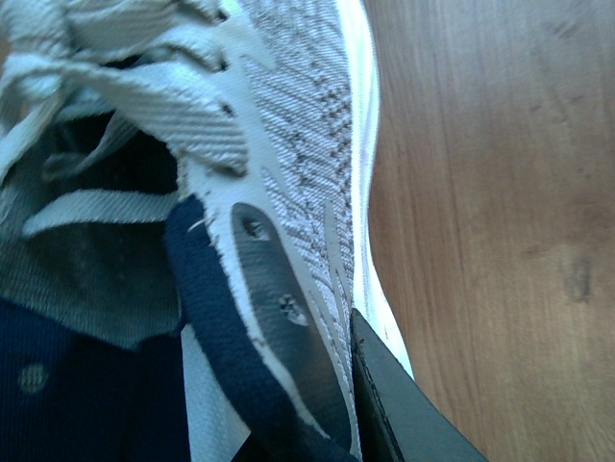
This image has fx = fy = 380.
i need the depth for the spot at pixel (x=417, y=32)
Report lengths in inches. No need to be exact. Reply in plain English.
Relative to the camera, the spot at pixel (x=417, y=32) sits at a depth of 11 inches.
How far back from the lens is the spot at pixel (x=439, y=206) (inches)? No need to be exact. Reply in plain English.
The spot at pixel (x=439, y=206) lies at roughly 11 inches from the camera.
Find the distance between the spot at pixel (x=563, y=251) and the spot at pixel (x=213, y=234). Report lengths in inches. No need to be exact. Reply in plain English.
The 3D distance between the spot at pixel (x=563, y=251) and the spot at pixel (x=213, y=234) comes to 11 inches.
Need depth of the spot at pixel (x=438, y=278) from the camera. Report lengths in inches. No need to be exact. Reply in plain English.
The spot at pixel (x=438, y=278) lies at roughly 11 inches from the camera.
Can you tell how far the spot at pixel (x=563, y=251) is from the camera (inches)? No need to be exact. Reply in plain English.
From the look of it, the spot at pixel (x=563, y=251) is 10 inches from the camera.
Quick one: the spot at pixel (x=316, y=70) nearer the lens than the spot at pixel (x=271, y=376)?
nope
